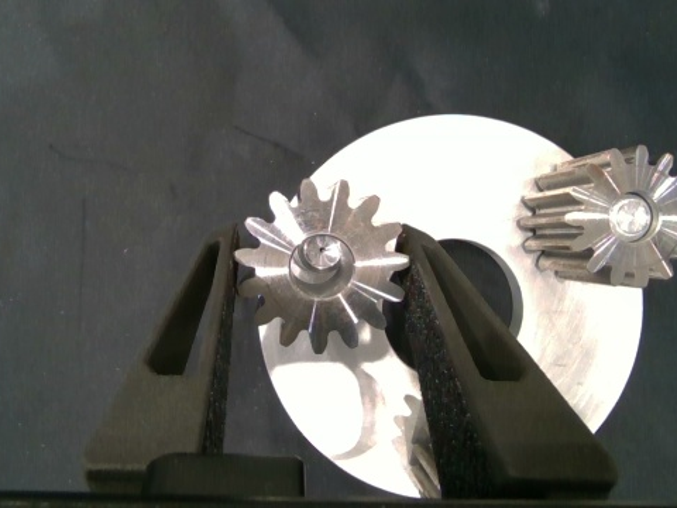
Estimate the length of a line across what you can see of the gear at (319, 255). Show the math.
Actual span ~ 3.6 cm
Edges: (305, 181), (335, 331)
Span in pixels = sqrt((335 - 305)**2 + (331 - 181)**2) = 153 px
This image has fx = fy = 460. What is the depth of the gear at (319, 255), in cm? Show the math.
Depth = focal length * actual span / span in pixels = 460 * 3.6 / 153 = 10.8 cm
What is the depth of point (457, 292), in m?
0.097
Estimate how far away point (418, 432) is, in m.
0.162
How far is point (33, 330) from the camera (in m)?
0.166
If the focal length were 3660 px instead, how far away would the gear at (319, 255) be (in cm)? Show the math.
Depth = focal length * actual span / span in pixels = 3660 * 3.6 / 153 = 86.1 cm
